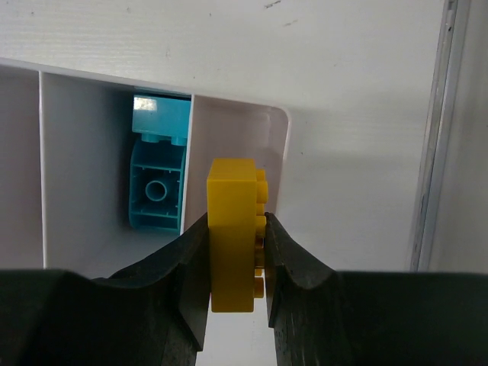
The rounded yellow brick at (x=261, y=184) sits 2.6 centimetres from the gripper's fingertips.
